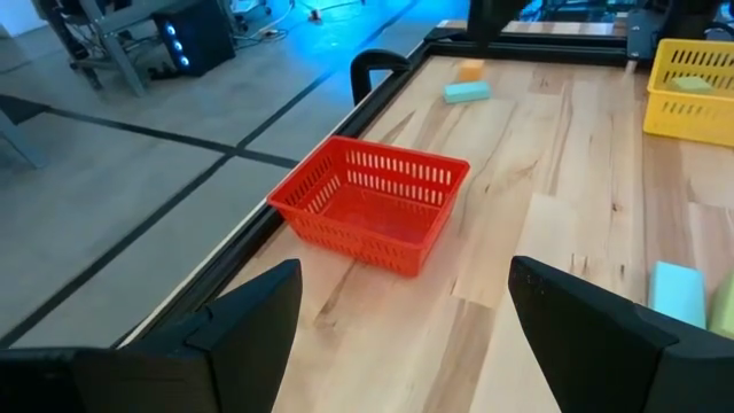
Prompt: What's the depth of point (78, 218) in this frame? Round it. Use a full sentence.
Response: In camera coordinates, point (78, 218) has a depth of 6 feet.

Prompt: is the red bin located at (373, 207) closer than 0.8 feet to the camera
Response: No

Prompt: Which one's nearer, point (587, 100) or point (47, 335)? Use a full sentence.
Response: From the camera's viewpoint, the closer of point (587, 100) and point (47, 335) is point (587, 100).

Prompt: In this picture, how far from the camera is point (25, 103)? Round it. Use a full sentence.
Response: The camera sees point (25, 103) at a depth of 10 feet.

